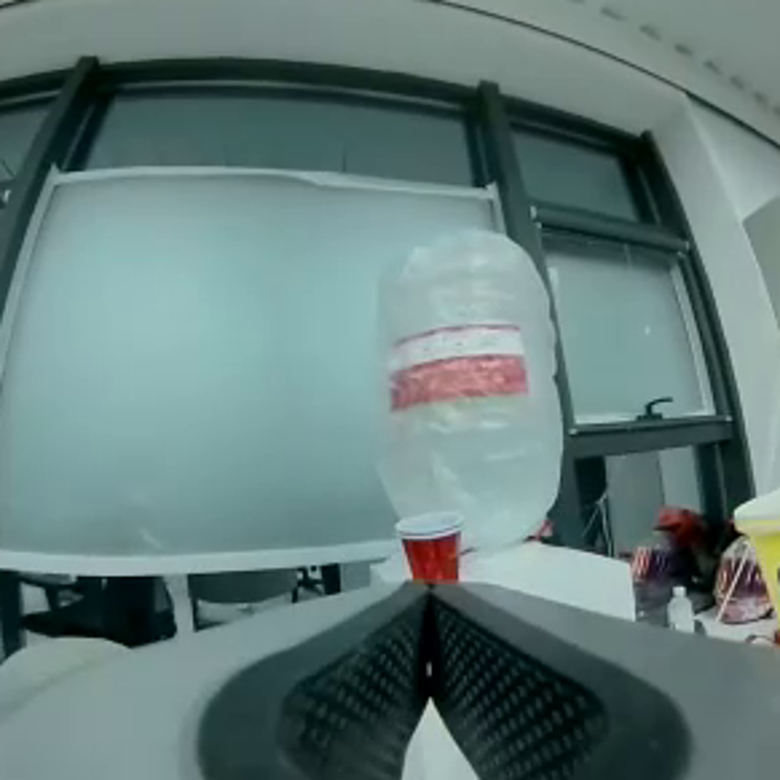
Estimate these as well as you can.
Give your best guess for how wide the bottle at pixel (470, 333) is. 23.5cm
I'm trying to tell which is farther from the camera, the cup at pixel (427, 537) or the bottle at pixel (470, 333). the bottle
